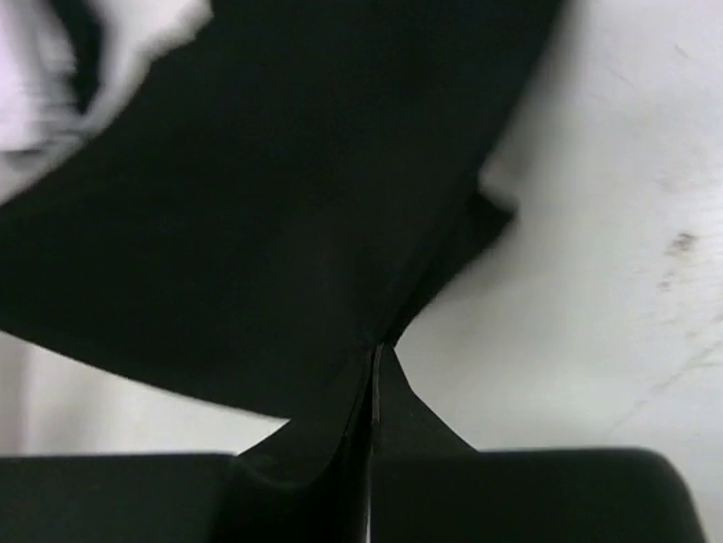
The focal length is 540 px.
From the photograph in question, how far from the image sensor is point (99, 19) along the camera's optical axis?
23.65 inches

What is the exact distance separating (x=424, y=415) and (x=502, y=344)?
179 millimetres

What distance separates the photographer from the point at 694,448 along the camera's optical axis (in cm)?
20.1

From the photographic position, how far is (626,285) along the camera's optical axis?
227 mm

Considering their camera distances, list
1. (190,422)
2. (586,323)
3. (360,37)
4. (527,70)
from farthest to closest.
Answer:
(190,422), (360,37), (527,70), (586,323)

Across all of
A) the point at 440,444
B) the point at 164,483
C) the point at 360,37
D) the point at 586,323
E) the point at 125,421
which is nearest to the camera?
the point at 164,483

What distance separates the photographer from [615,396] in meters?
0.224

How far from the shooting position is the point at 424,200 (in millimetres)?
291

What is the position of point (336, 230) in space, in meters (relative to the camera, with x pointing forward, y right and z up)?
(0.322, -0.015, 0.024)

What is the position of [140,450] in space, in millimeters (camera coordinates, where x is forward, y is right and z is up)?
(484, -195, -158)

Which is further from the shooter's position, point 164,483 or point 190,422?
point 190,422

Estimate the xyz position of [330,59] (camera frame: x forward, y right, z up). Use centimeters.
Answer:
(34.5, -1.9, 13.3)

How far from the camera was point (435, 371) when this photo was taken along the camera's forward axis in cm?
28.7

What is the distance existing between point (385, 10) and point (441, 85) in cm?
6.9

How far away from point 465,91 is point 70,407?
0.540 meters

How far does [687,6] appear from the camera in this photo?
22.2 cm

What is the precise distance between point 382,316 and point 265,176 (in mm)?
132

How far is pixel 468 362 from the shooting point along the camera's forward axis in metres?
0.274

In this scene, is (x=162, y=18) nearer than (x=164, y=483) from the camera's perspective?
No

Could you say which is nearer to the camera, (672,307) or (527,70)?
(672,307)

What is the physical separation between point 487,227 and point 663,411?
0.117m

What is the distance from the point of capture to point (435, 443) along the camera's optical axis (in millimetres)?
81
